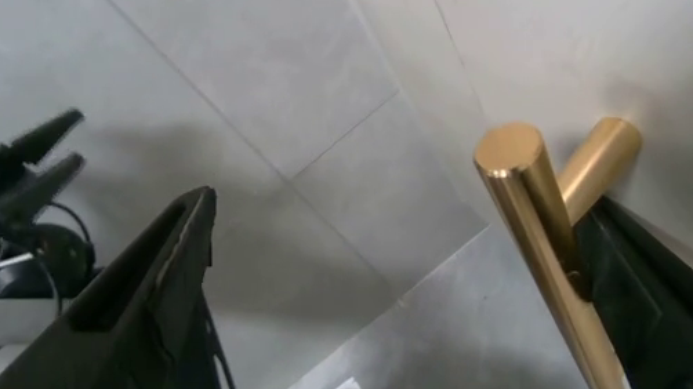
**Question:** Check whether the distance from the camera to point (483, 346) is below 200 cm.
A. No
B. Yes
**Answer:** B.

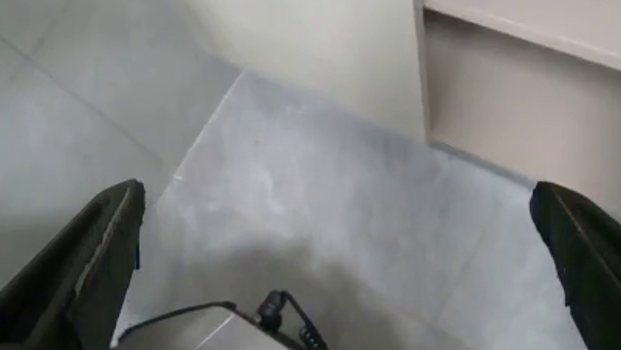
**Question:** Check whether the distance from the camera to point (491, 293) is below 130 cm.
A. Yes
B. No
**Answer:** A.

